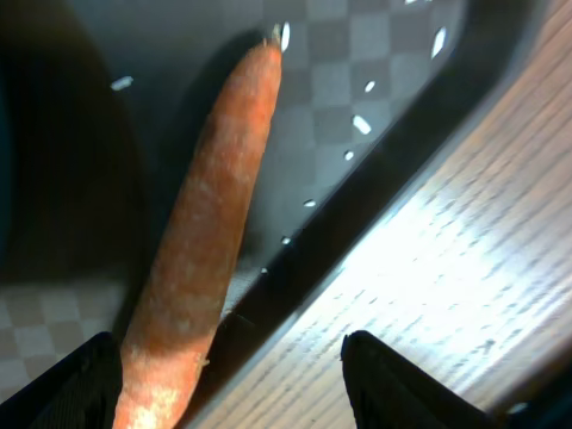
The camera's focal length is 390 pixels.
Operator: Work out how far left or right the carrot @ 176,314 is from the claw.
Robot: Left by 1.4 centimeters.
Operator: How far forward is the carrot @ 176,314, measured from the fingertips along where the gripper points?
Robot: 1.5 centimeters.
